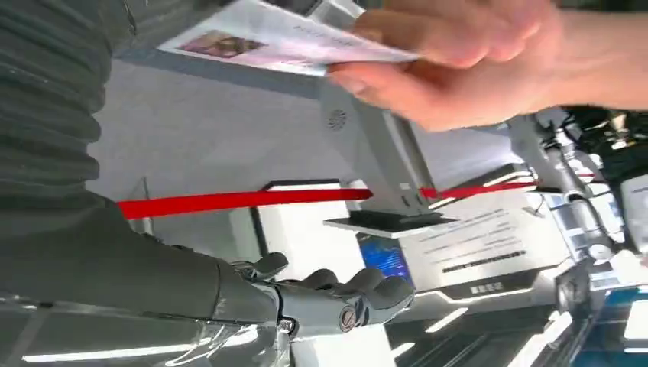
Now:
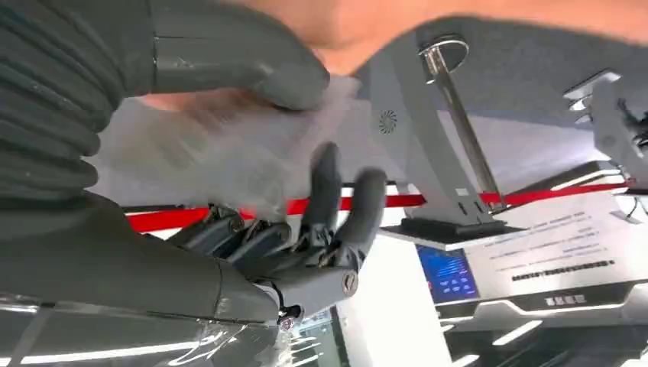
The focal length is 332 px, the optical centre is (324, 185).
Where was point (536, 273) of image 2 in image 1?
[463, 265]
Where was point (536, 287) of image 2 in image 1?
[463, 278]
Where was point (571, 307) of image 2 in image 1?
[491, 294]
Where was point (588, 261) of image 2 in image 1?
[505, 252]
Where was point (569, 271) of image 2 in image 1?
[490, 262]
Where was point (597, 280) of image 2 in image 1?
[512, 268]
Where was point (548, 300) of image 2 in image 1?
[472, 288]
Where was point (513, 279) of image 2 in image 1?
[443, 271]
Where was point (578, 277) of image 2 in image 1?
[497, 266]
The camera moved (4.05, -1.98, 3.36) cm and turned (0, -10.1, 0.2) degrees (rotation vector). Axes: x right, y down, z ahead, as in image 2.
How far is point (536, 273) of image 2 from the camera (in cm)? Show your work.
Match in image 1: (463, 265)
Lens distortion: small
Without the rotation = (463, 265) rotated by (0, 10.1, -0.2) degrees = (538, 272)
Parallax in x = 538 − 536 = 2 px, too small to triangulate
Depth ≈ 727.7 cm
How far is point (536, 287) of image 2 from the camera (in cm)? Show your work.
Match in image 1: (463, 278)
Lens distortion: small
Without the rotation = (463, 278) rotated by (0, 10.1, -0.2) degrees = (538, 286)
Parallax in x = 538 − 536 = 2 px, too small to triangulate
Depth ≈ 727.6 cm
